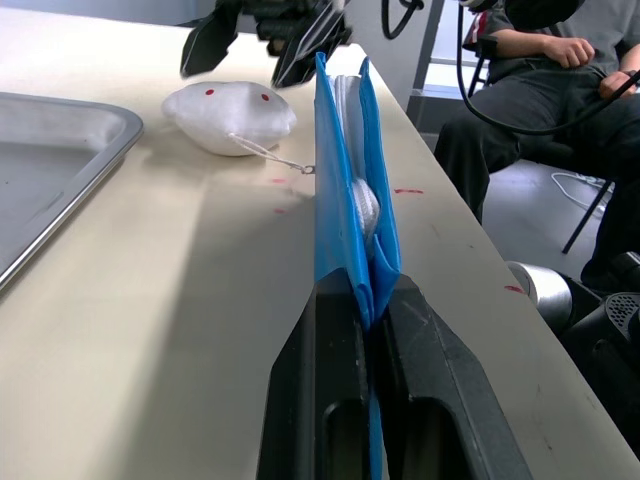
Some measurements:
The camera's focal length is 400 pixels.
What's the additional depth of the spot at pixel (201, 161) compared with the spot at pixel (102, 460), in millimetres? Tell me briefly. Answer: Just about 158 mm.
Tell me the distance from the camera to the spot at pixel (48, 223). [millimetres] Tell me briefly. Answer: I'd say 174 mm.
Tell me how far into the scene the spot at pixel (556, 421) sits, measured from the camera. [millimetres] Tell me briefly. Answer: Depth: 145 mm.
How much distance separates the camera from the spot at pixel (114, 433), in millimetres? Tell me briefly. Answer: Approximately 129 mm.
